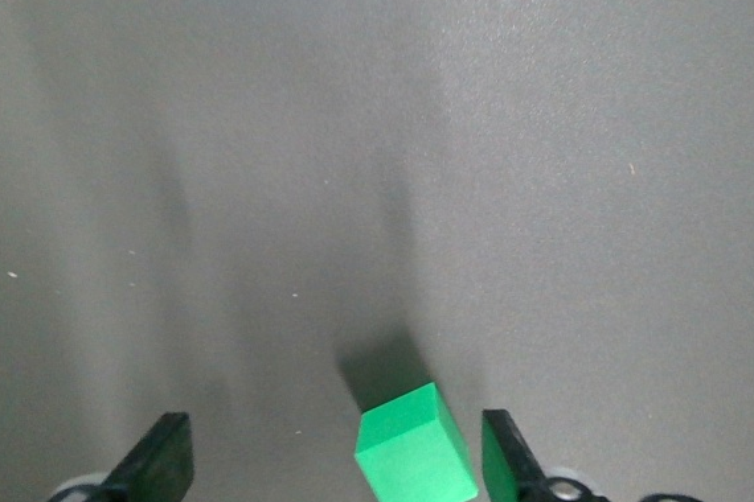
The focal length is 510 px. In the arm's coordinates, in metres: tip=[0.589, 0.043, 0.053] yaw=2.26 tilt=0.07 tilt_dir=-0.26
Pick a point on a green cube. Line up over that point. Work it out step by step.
Green cube: at (412, 455)
Where the gripper would land: (353, 380)
Offset right in the picture ≈ 0.024 m
Offset up in the picture ≈ -0.016 m
Picture right, in the arm's axes = (cos(yaw), sin(yaw)) = (cos(2.26), sin(2.26)) = (-0.636, 0.772)
Picture up, in the arm's axes = (-sin(yaw), cos(yaw)) = (-0.772, -0.636)
Move = offset right × picture right + offset up × picture up = 0.024 × (-0.636, 0.772) + (-0.016) × (-0.772, -0.636) = (-0.003, 0.029) m
New position = tip + move = (0.589, 0.043) + (-0.003, 0.029) = (0.586, 0.072) m
Length of the move = √((-0.003)² + 0.029²) = 0.029 m
Lined up before the move (within 0.02 m)? 0.029 ≥ 0.02, so no
